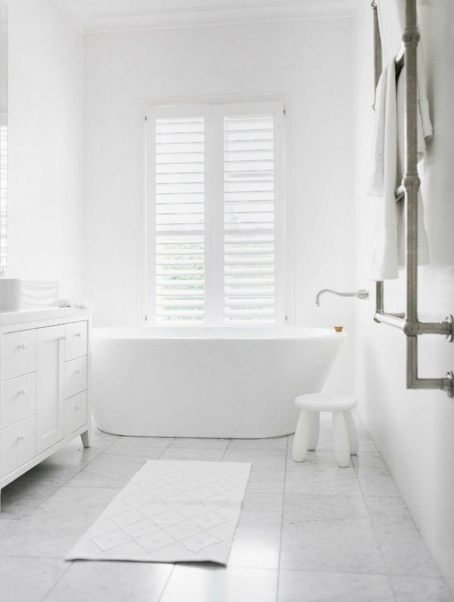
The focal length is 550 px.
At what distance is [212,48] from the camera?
4055 millimetres

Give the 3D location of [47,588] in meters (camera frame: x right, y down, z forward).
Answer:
(-0.51, 0.82, 1.56)

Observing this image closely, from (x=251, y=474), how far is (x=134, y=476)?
539 mm

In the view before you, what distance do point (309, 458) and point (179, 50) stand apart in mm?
3058

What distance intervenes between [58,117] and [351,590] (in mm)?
3401

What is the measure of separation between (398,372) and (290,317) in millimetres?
1633

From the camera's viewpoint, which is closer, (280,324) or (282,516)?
(282,516)

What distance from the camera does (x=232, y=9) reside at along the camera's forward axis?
3869 millimetres

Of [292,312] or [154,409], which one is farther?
[292,312]

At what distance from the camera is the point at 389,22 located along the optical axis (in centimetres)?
199

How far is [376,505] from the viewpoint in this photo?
84.4 inches

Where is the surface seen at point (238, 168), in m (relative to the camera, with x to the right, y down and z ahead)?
(0.08, -0.96, 3.98)

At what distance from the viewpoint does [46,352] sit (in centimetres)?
249

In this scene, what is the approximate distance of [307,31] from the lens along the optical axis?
3.97m

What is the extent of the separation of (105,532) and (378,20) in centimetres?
225

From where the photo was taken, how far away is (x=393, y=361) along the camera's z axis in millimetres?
2486

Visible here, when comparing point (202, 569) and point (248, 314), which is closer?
point (202, 569)

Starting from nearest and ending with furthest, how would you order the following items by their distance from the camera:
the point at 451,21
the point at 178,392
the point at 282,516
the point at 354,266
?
the point at 451,21 < the point at 282,516 < the point at 178,392 < the point at 354,266

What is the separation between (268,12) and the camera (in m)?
3.91

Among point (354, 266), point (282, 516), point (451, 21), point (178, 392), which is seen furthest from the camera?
point (354, 266)

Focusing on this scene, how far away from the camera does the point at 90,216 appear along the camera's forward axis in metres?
4.18

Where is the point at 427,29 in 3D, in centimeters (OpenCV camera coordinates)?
(64, -87, 175)

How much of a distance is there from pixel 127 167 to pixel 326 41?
171cm
